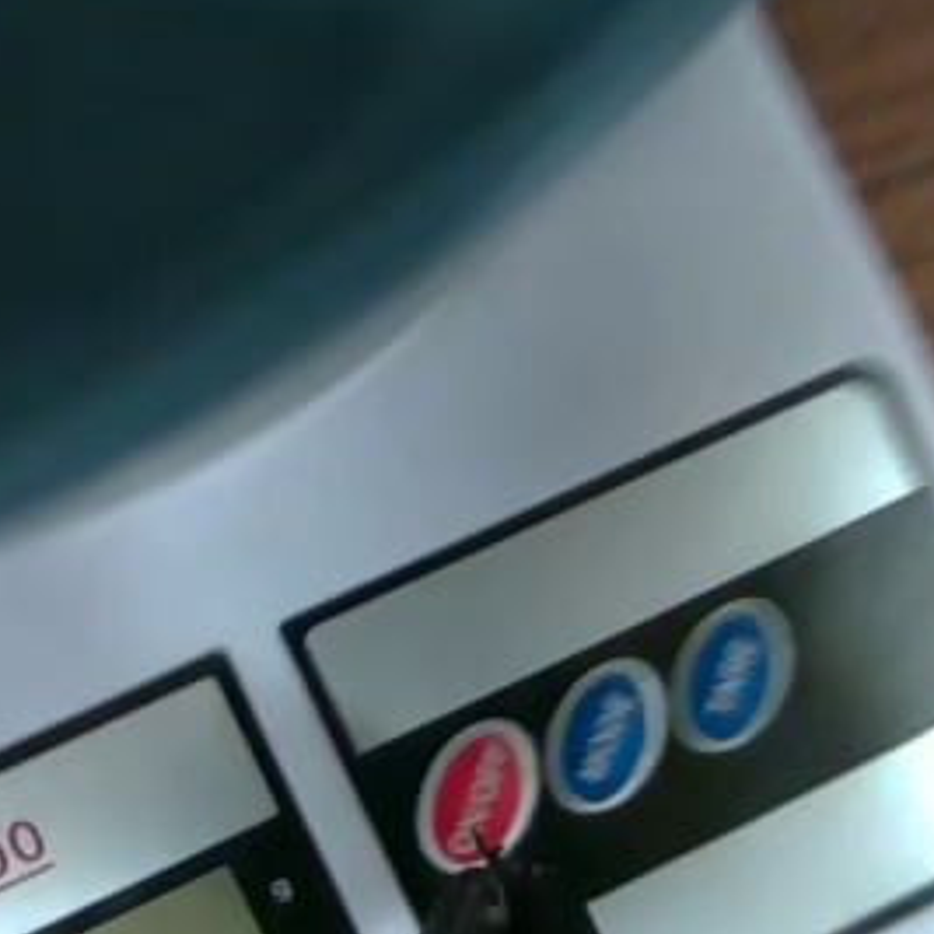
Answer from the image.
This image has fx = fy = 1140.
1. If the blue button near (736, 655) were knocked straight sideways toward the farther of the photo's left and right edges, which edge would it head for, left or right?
Left
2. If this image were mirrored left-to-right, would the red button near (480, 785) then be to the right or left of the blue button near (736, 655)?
Right
